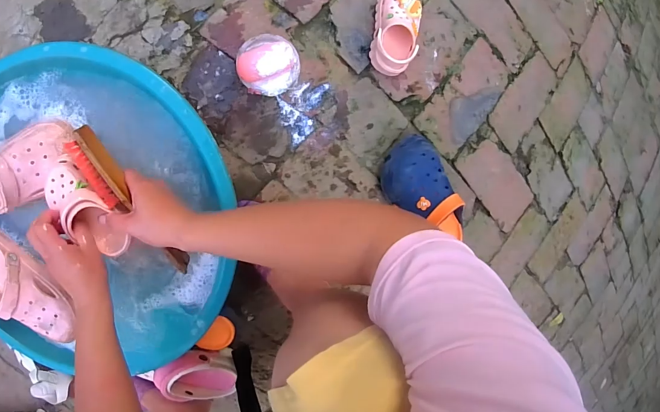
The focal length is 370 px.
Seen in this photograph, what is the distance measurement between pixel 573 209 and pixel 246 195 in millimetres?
777

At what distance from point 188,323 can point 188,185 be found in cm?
19.1

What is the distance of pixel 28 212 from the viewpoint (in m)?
0.380

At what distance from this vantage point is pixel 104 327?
1.071 ft

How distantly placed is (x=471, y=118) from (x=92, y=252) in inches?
25.30

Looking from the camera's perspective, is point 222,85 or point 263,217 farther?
point 222,85

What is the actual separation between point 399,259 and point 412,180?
33.9cm

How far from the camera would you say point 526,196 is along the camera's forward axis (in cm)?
72.7

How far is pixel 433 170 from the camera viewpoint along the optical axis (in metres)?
0.583

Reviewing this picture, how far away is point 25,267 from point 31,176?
0.456 feet

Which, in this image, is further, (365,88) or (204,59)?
(365,88)

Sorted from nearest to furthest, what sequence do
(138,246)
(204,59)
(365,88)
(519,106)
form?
(138,246) → (204,59) → (365,88) → (519,106)

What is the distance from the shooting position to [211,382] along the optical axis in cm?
59.1

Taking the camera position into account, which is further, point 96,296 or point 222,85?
point 222,85

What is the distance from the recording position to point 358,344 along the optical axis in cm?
23.0

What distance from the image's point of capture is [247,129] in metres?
0.559

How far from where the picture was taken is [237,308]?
612mm

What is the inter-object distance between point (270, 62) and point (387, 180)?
10.49 inches

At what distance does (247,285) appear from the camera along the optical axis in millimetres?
610

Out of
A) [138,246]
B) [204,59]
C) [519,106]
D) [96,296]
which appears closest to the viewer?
[96,296]

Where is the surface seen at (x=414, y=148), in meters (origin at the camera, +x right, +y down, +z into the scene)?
(0.135, -0.089, 0.573)

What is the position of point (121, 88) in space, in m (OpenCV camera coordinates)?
(-0.251, -0.142, 0.382)

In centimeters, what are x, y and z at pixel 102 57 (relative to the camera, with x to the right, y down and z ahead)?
(-25.2, -16.7, 33.3)
